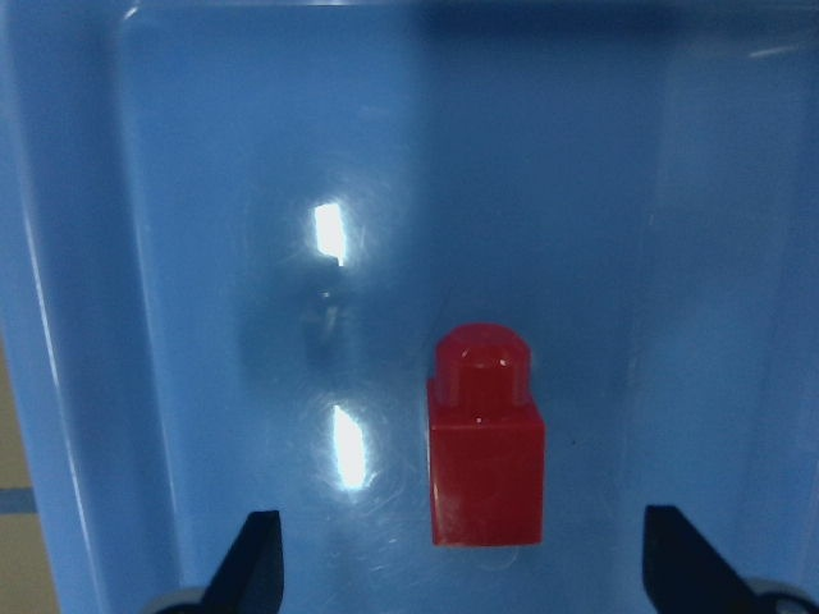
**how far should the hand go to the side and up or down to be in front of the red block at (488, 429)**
Translate 0.3in to the right and 1.0in up.

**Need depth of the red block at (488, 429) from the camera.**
The red block at (488, 429) sits about 6.2in away.

